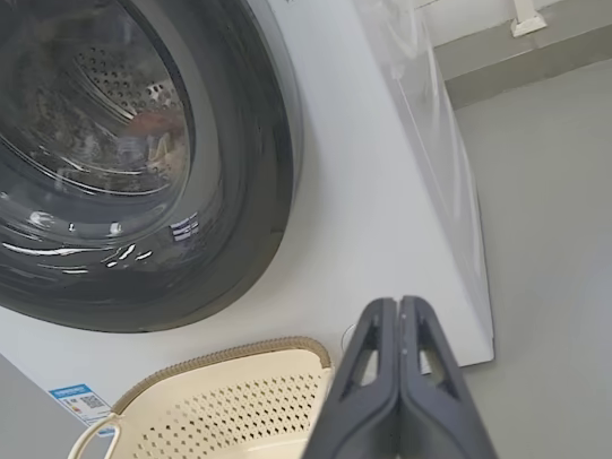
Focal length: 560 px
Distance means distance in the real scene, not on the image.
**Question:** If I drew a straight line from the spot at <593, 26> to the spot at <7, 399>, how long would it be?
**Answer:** 1.301 metres

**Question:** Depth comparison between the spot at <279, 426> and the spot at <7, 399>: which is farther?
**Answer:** the spot at <7, 399>

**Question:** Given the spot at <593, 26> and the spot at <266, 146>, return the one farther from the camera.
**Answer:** the spot at <593, 26>

